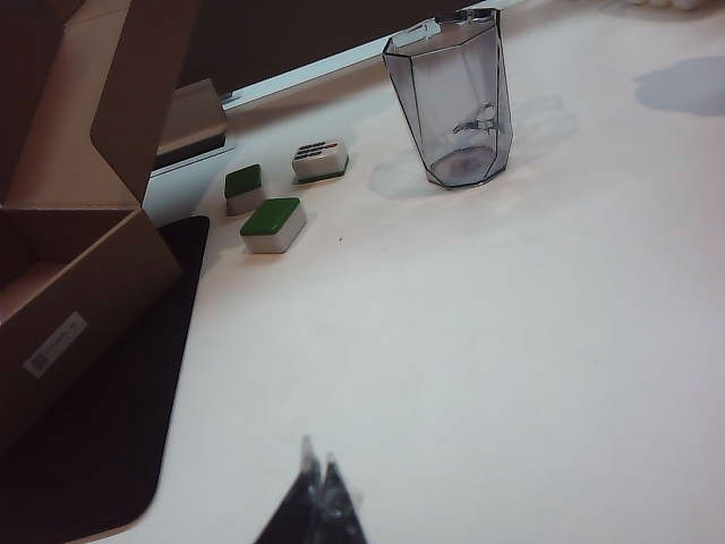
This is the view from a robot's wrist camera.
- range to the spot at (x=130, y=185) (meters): 0.35
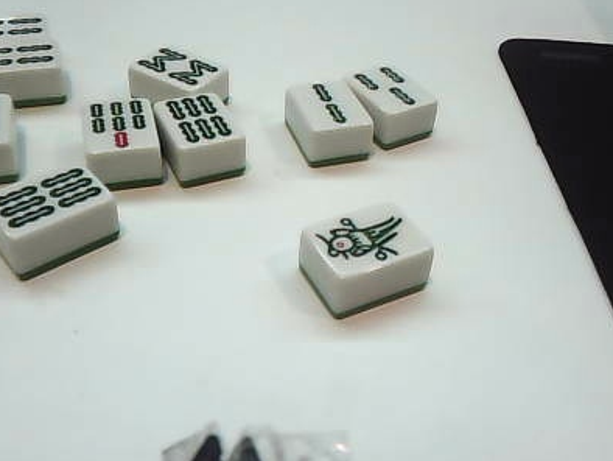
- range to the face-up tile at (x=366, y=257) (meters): 0.26
